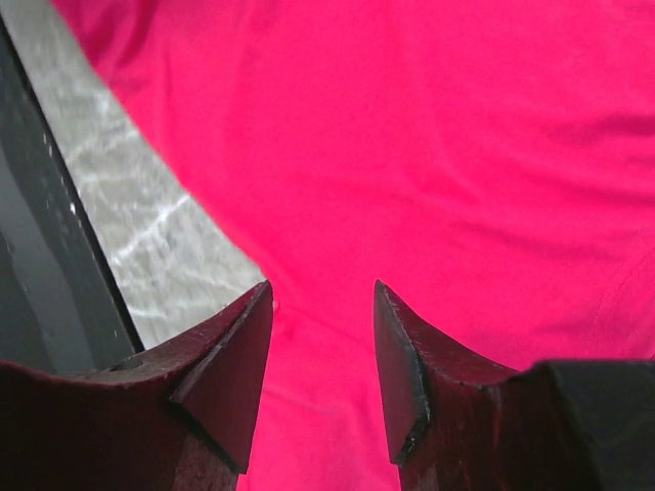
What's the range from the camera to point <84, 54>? About 12.6 in from the camera.
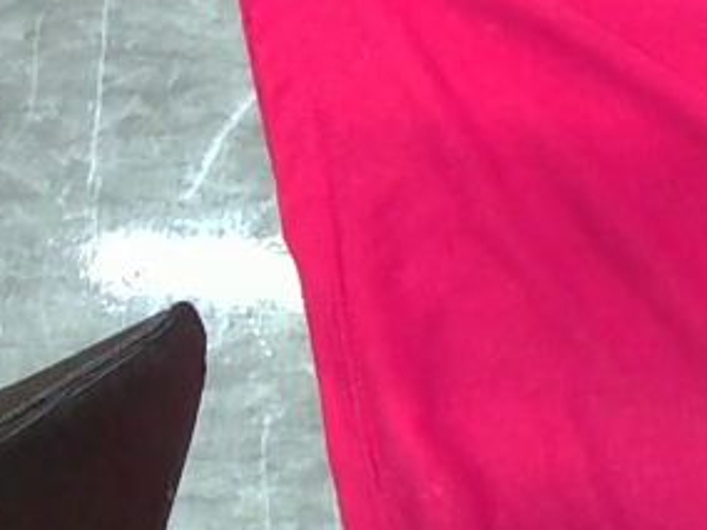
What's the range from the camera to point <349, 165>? About 13.7 in from the camera.
